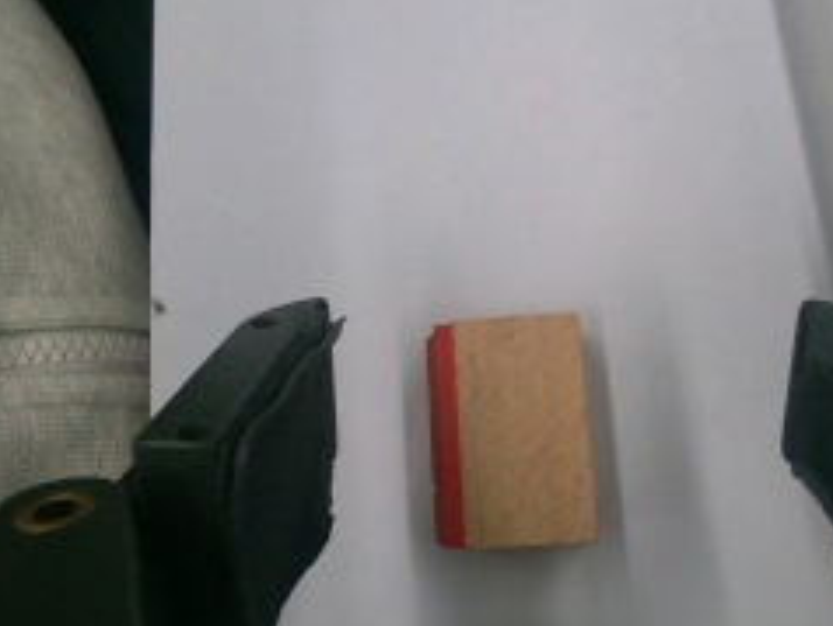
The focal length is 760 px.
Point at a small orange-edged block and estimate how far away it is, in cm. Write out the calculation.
Position in the image: (509, 386)
Edges: (504, 321), (517, 544)
Size in pixels = √((517 − 504)² + (544 − 321)²) = 223 px
True size ≈ 3.4 cm
Distance = focal length × true size ÷ size in pixels = 760 × 3.4 ÷ 223 = 11.6 cm
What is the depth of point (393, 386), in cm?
13.8
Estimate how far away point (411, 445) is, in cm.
13.6
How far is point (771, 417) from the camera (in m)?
0.131
